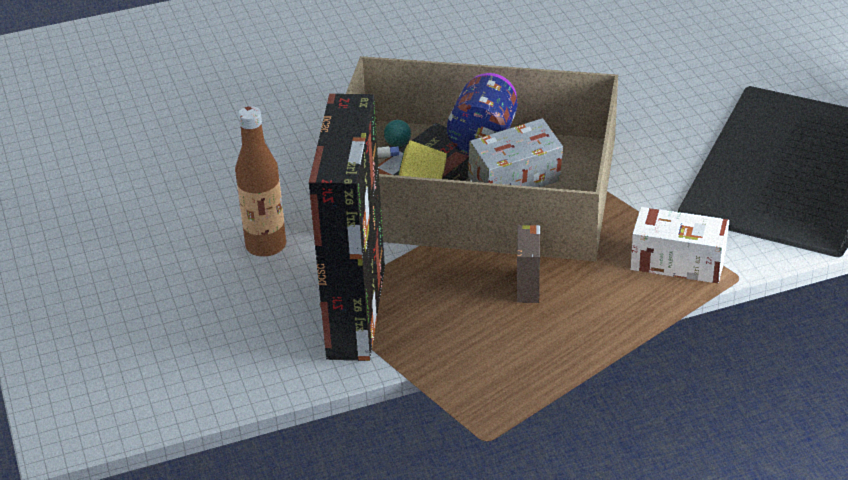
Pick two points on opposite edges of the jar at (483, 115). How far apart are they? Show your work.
Real span ≈ 8.3 cm
Edges: (457, 102), (508, 127)
Span in the image = √((508 - 457)² + (127 - 102)²) = 57 px
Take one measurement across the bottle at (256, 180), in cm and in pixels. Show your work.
Real span ≈ 5.7 cm
Edges: (237, 183), (278, 178)
Span in the image = √((278 - 237)² + (183 - 178)²) = 41 px
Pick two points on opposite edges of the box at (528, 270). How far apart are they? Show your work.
Real span ≈ 10.5 cm
Edges: (528, 226), (528, 302)
Span in the image = 302 - 226 = 76 px
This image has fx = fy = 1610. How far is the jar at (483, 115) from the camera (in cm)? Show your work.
Distance from the camera = focal length × real span / span in the image = 1610 × 8.3 / 57 = 234.4 cm
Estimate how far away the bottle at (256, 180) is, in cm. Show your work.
Distance from the camera = focal length × real span / span in the image = 1610 × 5.7 / 41 = 223.8 cm
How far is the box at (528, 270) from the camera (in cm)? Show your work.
Distance from the camera = focal length × real span / span in the image = 1610 × 10.5 / 76 = 222.4 cm
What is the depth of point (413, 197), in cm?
227.6
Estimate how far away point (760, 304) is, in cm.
321.9
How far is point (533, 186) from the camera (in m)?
2.309
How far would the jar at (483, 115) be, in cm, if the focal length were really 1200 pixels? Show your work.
Distance from the camera = focal length × real span / span in the image = 1200 × 8.3 / 57 = 174.7 cm
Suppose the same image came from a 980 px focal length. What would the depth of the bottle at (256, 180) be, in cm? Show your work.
Distance from the camera = focal length × real span / span in the image = 980 × 5.7 / 41 = 136.2 cm
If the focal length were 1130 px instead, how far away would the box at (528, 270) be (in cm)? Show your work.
Distance from the camera = focal length × real span / span in the image = 1130 × 10.5 / 76 = 156.1 cm
